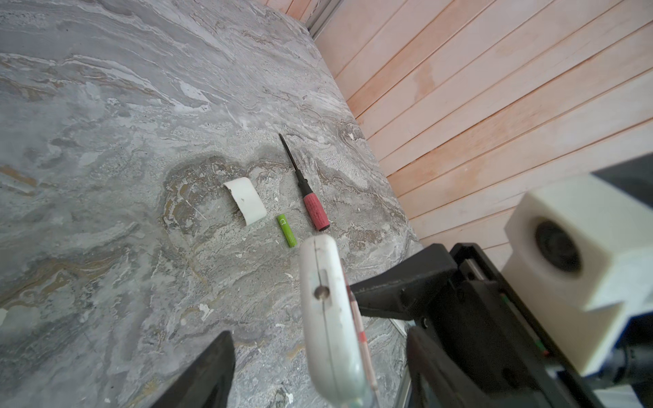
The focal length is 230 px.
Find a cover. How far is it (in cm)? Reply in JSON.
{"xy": [245, 204], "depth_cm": 26.9}
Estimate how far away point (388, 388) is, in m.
0.337
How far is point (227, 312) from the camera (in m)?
0.225
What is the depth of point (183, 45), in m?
0.305
